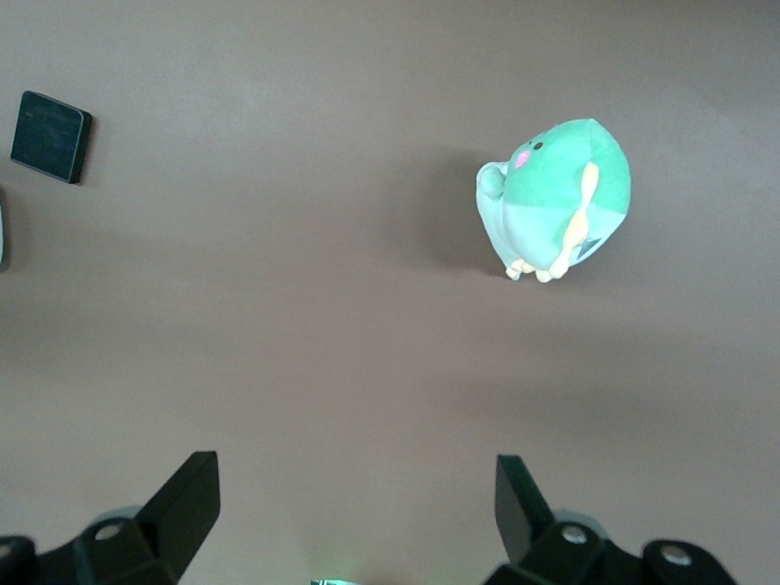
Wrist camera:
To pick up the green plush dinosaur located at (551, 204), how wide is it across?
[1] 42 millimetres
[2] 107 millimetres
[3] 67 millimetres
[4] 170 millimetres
2
